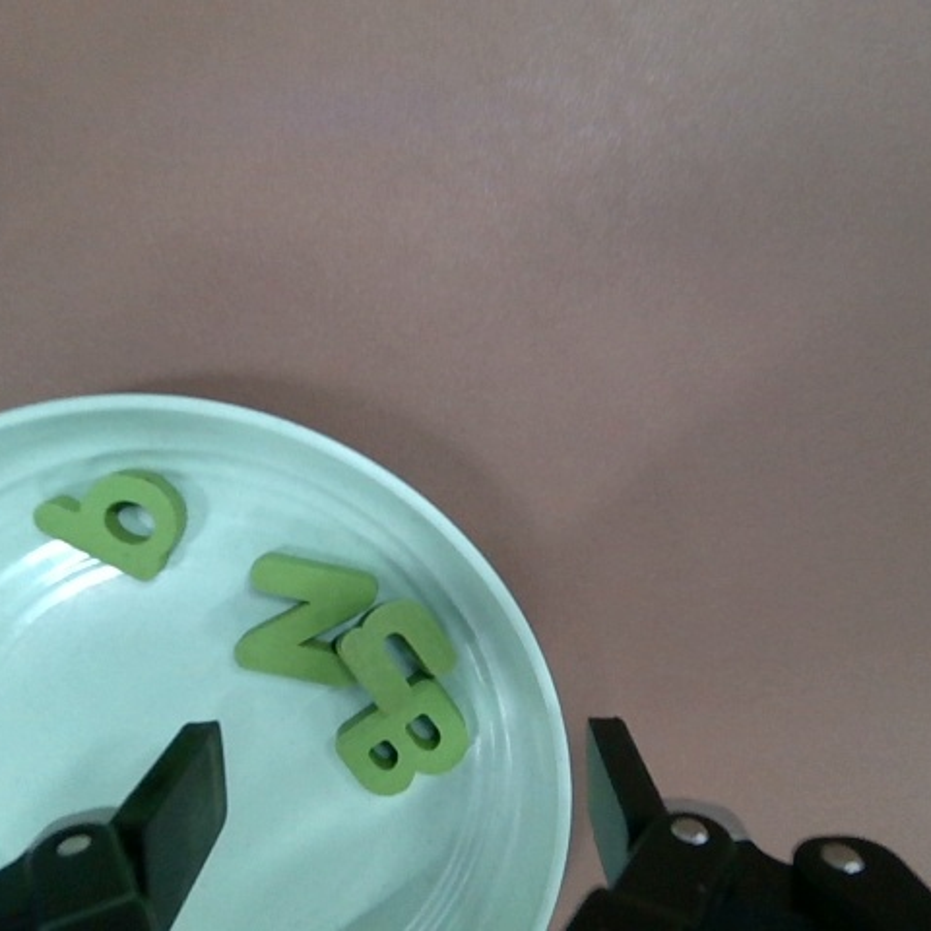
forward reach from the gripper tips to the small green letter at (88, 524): 1.0 inches.
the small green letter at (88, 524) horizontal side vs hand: Left.
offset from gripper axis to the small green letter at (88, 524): 3.1 inches to the left, 1.7 inches up.
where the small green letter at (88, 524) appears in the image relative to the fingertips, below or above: Above.
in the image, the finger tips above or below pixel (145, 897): Above.
